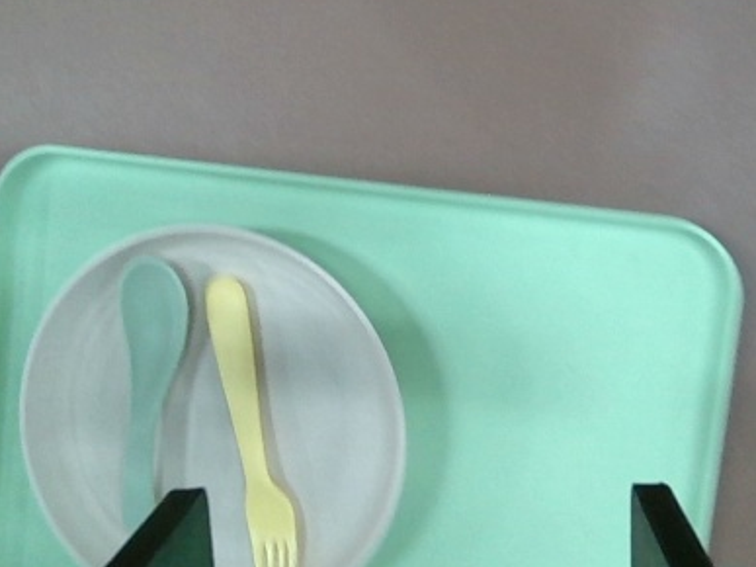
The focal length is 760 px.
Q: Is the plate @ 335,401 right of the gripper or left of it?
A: Left.
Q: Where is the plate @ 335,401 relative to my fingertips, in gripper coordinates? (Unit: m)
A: Left: 0.055 m; down: 0.051 m; forward: 0.209 m.
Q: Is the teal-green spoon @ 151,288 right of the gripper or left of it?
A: Left.
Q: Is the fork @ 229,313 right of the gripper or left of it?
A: Left.
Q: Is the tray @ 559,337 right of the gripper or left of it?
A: Right.
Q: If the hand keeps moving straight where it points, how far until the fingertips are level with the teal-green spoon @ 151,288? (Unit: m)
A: Around 0.220 m.
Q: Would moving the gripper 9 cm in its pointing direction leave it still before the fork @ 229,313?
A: Yes.
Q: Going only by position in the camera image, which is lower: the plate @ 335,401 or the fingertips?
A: The fingertips.
